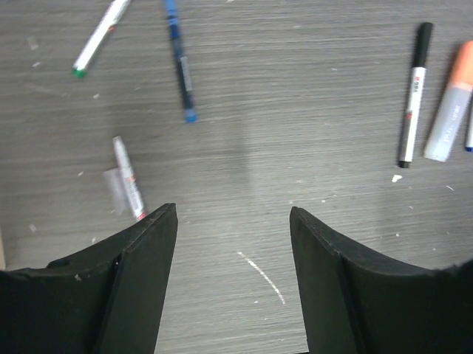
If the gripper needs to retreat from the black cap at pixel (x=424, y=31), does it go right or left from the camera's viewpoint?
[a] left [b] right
a
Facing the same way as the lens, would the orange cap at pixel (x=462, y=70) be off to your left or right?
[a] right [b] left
a
